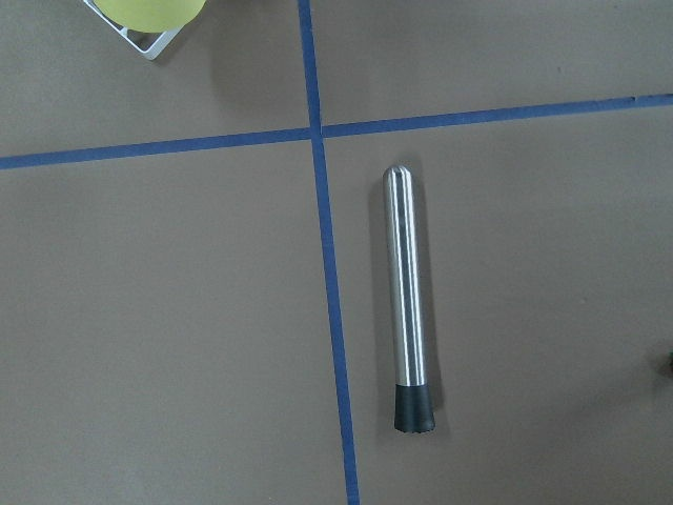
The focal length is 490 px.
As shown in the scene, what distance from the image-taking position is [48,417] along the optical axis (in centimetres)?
39.9

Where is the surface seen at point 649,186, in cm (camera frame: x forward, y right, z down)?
(40.7, 26.1, -5.7)

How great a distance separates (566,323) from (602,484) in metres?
0.138

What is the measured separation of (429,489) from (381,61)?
14.01 inches

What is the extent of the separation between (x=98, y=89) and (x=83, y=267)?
0.479 ft

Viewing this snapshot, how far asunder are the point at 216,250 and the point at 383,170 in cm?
15.2

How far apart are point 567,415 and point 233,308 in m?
0.290

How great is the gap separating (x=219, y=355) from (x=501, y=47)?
34.4cm

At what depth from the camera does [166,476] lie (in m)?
0.400

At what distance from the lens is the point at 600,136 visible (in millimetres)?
406

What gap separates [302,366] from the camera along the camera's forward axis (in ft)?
1.319

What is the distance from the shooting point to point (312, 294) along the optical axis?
0.402 m

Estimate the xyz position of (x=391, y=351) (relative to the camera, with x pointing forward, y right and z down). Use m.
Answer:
(0.403, 0.045, 0.080)

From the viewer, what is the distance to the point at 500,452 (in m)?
0.405

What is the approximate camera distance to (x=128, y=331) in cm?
40.0

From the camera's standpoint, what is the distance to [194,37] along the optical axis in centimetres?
40.1

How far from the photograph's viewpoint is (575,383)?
406 mm

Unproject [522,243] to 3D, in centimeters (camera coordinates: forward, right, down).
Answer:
(40.5, 15.3, -1.0)
